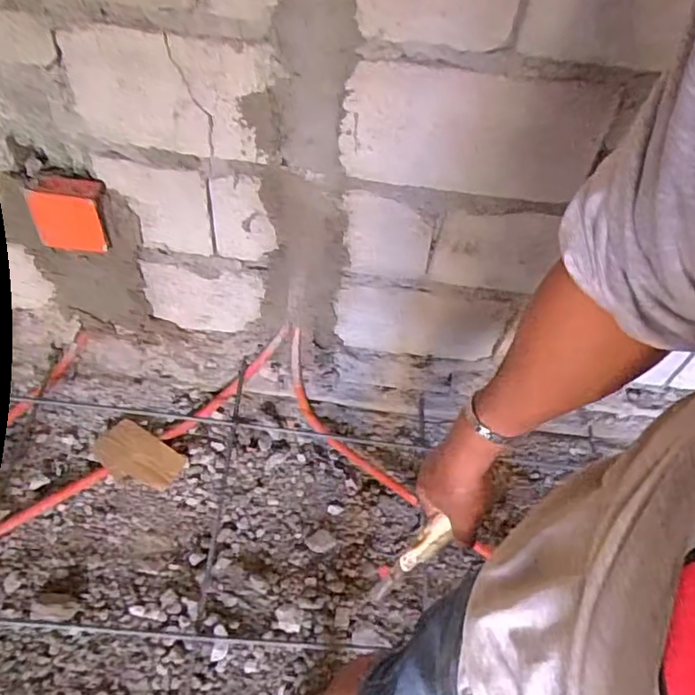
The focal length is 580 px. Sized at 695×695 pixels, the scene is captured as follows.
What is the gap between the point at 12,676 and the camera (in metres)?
0.987

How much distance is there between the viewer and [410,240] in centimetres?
105.1

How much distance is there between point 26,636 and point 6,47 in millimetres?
969

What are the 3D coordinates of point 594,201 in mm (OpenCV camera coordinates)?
(127, -75, 297)

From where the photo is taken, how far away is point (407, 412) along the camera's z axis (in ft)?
4.325

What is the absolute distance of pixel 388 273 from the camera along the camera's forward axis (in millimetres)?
1129

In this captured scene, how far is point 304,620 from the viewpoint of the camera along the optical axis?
3.500 ft

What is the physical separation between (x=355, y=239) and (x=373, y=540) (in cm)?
60.7

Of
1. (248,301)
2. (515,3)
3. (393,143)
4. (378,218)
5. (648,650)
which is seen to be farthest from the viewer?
(248,301)

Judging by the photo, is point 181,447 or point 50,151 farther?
point 181,447

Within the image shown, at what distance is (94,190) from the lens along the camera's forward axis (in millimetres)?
1028

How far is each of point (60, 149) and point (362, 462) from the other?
2.756ft

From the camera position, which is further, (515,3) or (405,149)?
(405,149)

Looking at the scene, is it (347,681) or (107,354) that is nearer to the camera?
(347,681)

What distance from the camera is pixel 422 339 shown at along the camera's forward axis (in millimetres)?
1268

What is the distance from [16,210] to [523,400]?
3.485 feet

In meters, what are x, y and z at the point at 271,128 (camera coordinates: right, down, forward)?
(-0.119, -0.340, 0.897)

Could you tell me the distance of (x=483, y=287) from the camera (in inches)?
44.84

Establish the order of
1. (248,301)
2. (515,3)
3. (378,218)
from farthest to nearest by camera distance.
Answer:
(248,301) > (378,218) > (515,3)

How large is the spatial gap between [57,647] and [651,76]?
131.3cm

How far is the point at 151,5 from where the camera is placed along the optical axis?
774 millimetres

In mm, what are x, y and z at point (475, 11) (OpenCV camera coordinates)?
(164, -431, 740)

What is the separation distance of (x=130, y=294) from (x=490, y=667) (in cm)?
106.4
